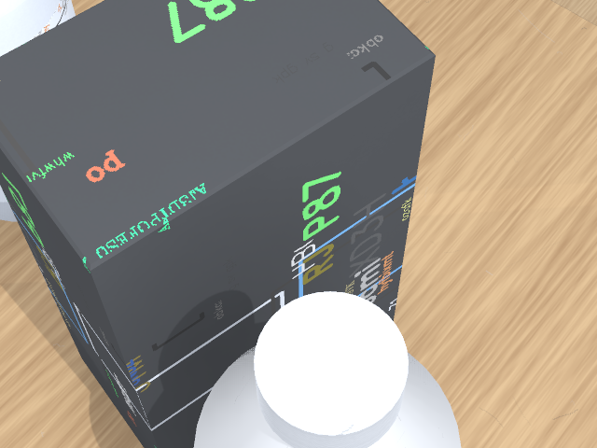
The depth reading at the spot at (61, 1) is 36 centimeters.
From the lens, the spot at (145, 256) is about 24 centimeters away.
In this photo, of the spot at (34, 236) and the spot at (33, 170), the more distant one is the spot at (34, 236).
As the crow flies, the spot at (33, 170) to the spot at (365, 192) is 9 centimeters.
